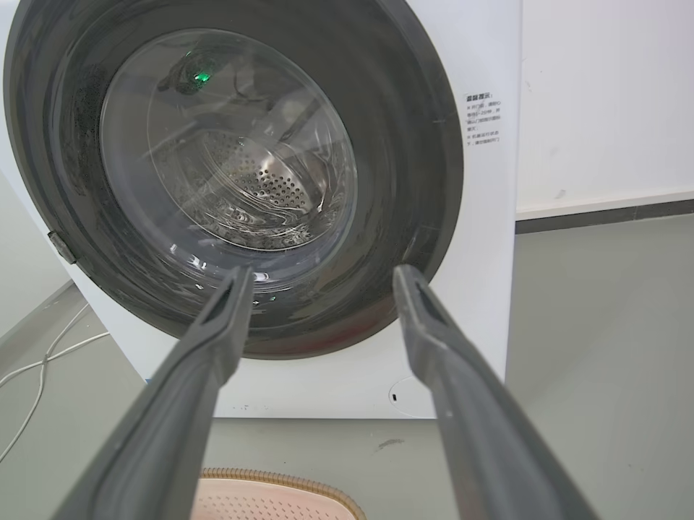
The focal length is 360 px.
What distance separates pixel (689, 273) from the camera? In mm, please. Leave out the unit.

835

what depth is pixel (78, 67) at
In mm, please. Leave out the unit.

337

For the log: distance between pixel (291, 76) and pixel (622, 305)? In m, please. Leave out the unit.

0.830

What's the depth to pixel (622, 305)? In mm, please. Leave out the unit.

799

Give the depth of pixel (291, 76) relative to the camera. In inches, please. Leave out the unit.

13.5

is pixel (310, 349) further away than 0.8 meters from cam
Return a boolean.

False

